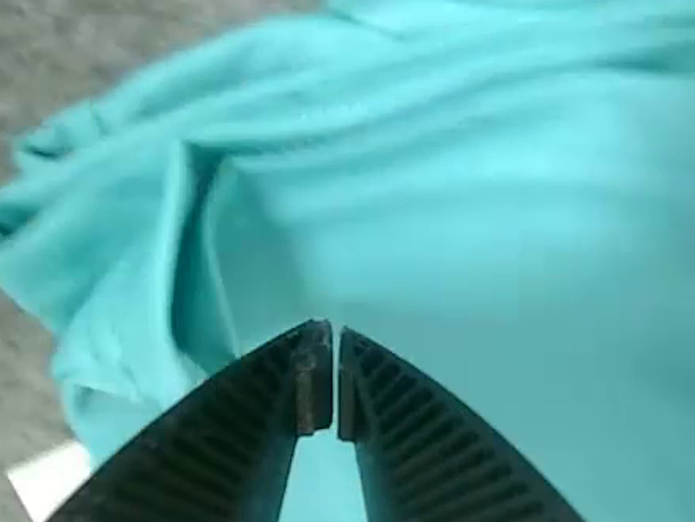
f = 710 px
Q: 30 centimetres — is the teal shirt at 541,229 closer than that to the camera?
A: yes
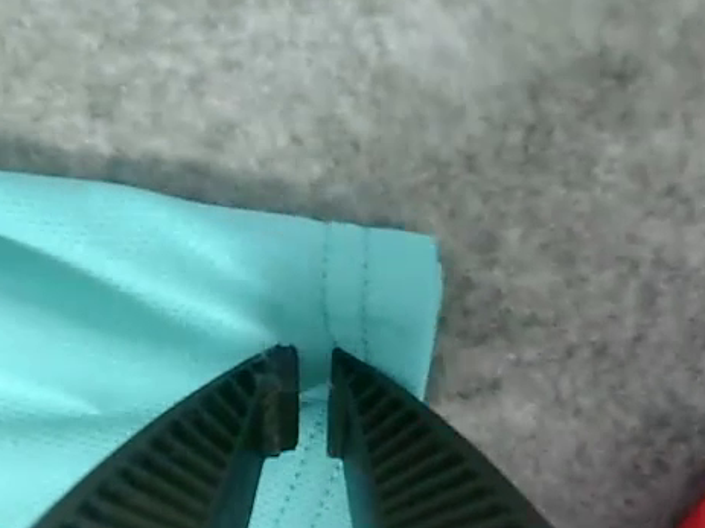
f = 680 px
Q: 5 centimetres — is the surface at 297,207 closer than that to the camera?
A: no
